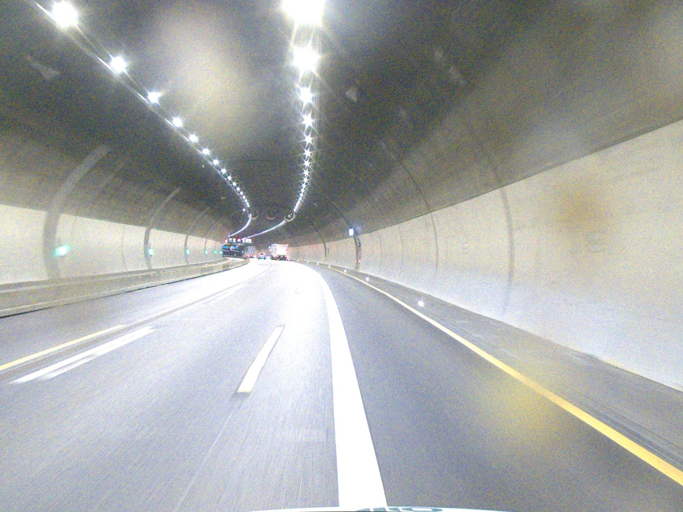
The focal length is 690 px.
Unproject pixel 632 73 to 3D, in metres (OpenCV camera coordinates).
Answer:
(3.61, -2.16, 8.48)

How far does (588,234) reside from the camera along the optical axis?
37.2 ft

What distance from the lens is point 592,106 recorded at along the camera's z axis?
9898 millimetres

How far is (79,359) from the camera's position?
1000cm

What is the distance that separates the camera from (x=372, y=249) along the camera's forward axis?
51730mm

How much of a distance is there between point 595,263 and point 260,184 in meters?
60.2

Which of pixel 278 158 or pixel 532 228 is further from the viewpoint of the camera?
pixel 278 158

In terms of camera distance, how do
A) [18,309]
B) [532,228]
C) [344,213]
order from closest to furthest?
1. [532,228]
2. [18,309]
3. [344,213]

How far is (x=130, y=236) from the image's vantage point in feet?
154

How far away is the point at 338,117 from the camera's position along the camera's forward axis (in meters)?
27.9

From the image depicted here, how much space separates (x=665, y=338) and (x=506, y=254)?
8.15 meters

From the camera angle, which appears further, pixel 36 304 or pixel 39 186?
pixel 39 186

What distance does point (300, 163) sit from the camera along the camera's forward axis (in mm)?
49042

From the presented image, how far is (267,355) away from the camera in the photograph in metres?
10.4

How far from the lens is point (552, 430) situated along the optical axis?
616 centimetres

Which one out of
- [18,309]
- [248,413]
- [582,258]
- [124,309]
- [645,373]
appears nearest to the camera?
[248,413]

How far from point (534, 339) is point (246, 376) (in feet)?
19.2

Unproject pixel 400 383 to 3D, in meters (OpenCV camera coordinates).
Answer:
(0.70, 1.45, 8.21)

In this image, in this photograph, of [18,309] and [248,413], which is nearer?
[248,413]

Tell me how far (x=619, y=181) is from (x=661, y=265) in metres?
1.54

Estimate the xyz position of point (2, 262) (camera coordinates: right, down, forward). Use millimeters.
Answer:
(-13231, 250, 27113)

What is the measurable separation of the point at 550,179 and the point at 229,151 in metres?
36.1

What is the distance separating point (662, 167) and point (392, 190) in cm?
2365
